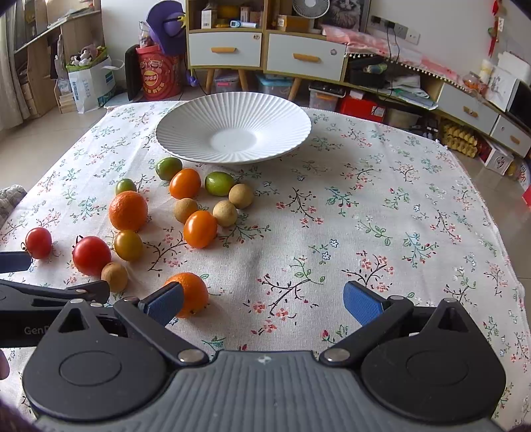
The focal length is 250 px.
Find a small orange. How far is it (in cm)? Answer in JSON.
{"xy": [196, 293], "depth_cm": 17.0}
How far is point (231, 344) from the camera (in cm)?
17.1
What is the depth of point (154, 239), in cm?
23.1
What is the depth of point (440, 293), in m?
0.202
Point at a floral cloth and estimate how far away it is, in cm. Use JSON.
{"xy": [369, 203], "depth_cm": 27.7}
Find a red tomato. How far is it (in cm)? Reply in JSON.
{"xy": [91, 254], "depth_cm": 18.3}
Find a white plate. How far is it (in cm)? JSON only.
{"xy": [238, 126], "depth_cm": 35.3}
